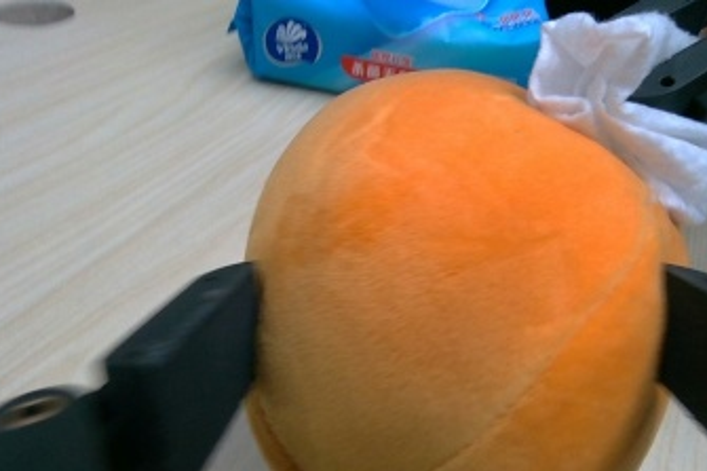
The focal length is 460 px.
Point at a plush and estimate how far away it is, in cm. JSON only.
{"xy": [465, 239], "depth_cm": 7.5}
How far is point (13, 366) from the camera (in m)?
0.155
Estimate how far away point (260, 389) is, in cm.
8.5
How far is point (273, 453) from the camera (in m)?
0.086
